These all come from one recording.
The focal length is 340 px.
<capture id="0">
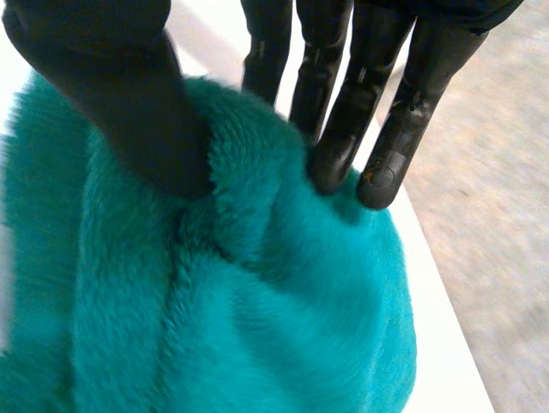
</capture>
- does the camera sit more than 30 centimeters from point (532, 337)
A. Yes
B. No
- A.
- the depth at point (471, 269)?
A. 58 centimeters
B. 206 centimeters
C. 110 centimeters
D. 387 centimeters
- A.
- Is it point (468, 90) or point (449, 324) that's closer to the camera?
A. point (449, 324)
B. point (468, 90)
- A.
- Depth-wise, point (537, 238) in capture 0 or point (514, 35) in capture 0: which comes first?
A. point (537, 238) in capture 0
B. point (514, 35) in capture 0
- A.
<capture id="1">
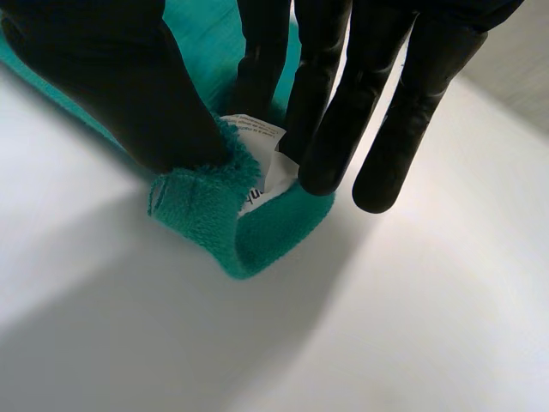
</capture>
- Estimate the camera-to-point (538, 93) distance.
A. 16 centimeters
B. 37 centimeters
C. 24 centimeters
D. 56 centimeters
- D.
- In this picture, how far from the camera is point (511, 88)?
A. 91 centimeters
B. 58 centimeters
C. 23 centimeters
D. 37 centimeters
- B.
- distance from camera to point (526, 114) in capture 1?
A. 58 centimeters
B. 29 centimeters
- A.
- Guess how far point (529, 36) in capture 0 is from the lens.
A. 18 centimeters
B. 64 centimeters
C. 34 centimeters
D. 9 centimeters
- B.
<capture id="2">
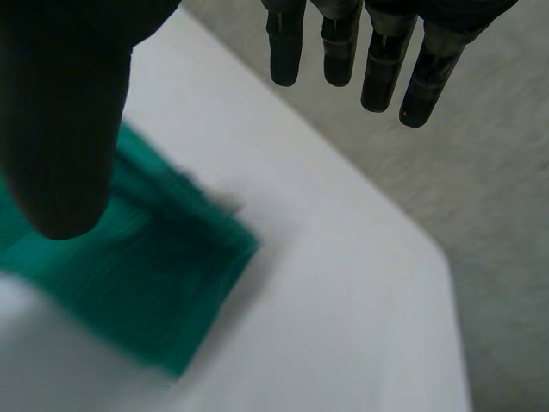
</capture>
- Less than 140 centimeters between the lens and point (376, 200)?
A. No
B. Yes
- B.
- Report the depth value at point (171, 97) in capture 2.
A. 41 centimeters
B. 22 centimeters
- A.
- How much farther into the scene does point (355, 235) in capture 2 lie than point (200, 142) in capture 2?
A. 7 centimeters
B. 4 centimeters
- A.
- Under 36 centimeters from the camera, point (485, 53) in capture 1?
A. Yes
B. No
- B.
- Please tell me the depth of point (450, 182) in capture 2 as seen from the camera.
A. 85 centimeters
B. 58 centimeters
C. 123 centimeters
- B.
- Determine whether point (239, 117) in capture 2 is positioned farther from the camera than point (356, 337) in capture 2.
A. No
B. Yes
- B.
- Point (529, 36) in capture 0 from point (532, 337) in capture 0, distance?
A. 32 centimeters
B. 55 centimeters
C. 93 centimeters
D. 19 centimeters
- B.
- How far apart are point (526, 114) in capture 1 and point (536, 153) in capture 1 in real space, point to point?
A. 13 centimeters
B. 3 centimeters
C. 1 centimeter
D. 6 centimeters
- A.
